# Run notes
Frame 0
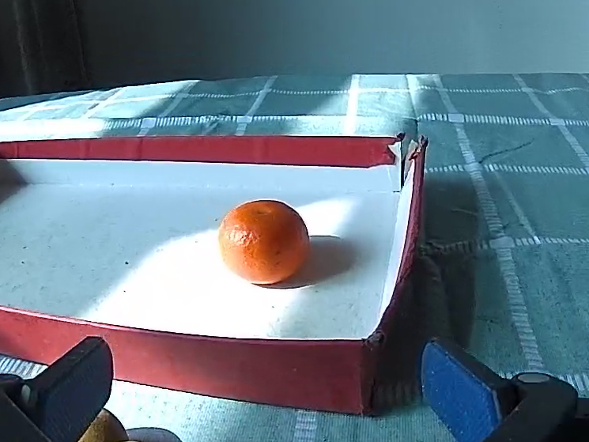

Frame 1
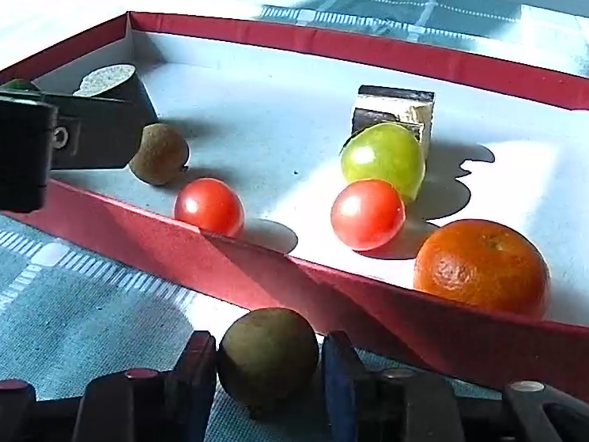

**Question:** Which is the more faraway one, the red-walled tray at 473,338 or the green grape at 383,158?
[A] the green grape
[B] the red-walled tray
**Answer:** A

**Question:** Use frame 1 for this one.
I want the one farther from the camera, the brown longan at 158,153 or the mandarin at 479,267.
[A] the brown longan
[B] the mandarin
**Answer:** A

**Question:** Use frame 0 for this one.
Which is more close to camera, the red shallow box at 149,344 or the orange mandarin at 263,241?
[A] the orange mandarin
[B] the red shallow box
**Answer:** B

